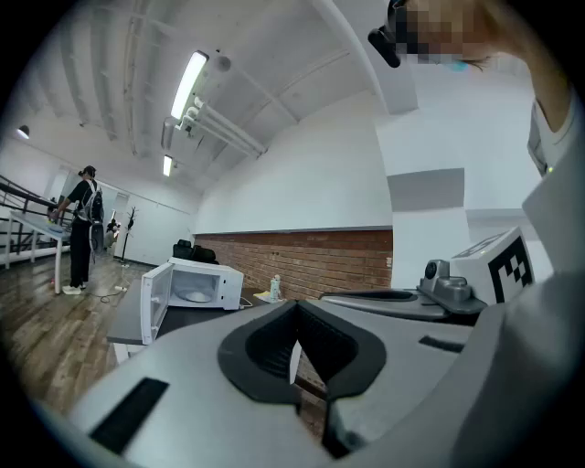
Is the spot at <209, 243> nearer than 20 feet to the camera or not? Return a boolean.
True
Let me know how far beyond the spot at <257, 146> the spot at <239, 166> sits along the viewing direction.
About 2.3 feet.
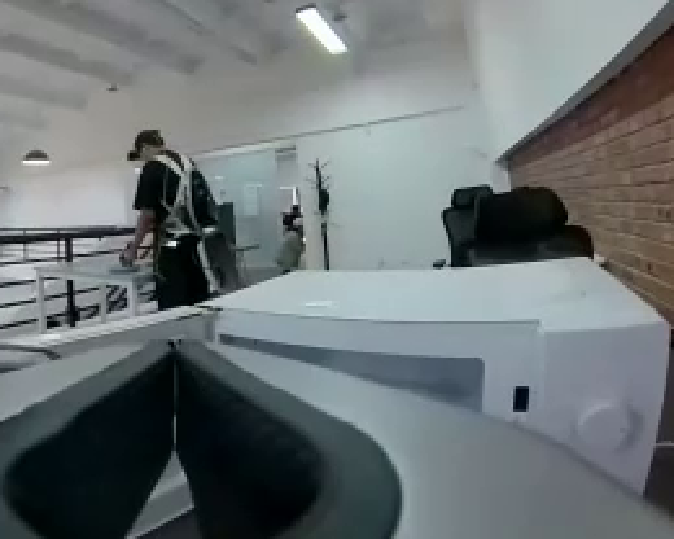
Is the spot at <156, 213> nearer than 17 feet to the camera or not? Return a boolean.
True
Let me know how far beyond the spot at <149, 206> the spot at <460, 138> sits along the viewing direction.
About 7.9 feet.
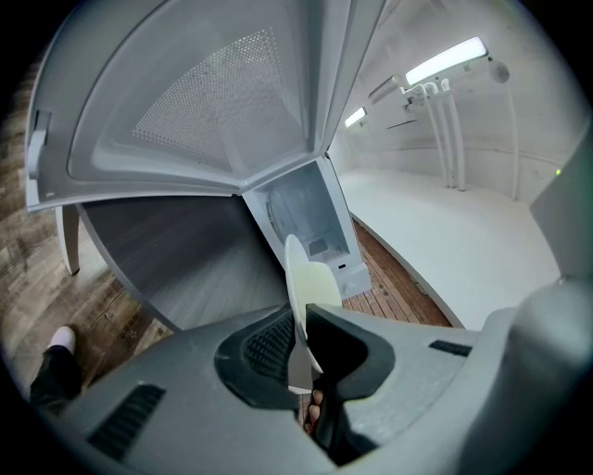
Is the spot at <373, 144> nearer than 7 feet to the camera or not? Return a boolean.
False
Let me know how far beyond the spot at <208, 177> the spot at <259, 225> sits along the viewing direction.
About 0.7 feet.
